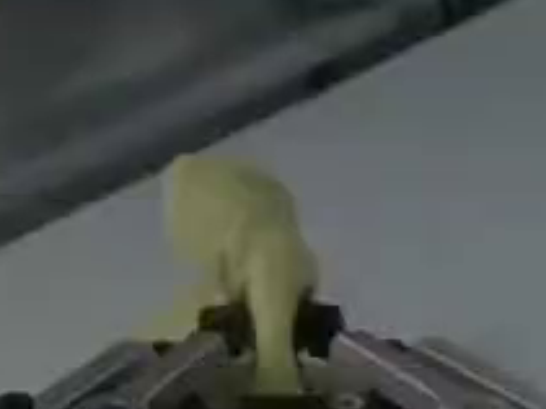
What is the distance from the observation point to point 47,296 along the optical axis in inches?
20.20

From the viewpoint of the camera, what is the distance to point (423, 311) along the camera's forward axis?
0.358 m

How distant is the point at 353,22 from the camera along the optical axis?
56.49 inches

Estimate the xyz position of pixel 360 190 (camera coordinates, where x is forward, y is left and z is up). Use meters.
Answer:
(0.507, -0.050, 0.010)

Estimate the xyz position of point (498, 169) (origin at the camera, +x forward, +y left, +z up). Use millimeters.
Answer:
(471, -121, 20)

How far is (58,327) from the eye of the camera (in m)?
0.462

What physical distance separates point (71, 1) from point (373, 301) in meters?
1.281

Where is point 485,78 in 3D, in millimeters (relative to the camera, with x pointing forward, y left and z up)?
(645, -158, 95)

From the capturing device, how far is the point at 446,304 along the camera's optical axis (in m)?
0.360

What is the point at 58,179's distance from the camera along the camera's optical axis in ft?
3.819

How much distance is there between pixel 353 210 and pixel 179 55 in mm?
1203

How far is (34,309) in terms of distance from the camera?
49.7cm

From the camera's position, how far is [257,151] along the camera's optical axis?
0.648m

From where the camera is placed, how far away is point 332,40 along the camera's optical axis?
138.2 centimetres
